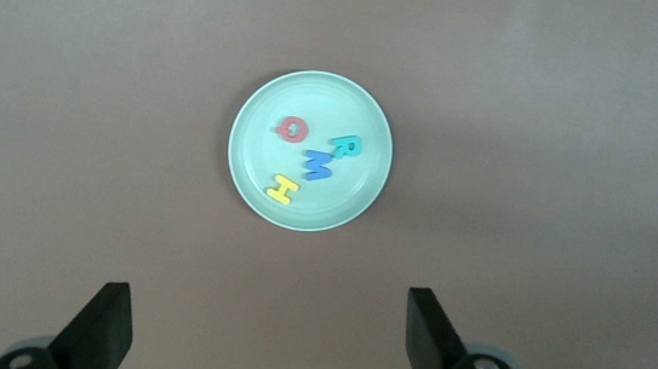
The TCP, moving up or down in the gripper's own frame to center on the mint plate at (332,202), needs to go 2.6 in down.
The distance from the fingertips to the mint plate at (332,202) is 17.5 in.
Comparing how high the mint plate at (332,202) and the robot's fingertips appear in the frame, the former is higher.
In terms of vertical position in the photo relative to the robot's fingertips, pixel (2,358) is further down.
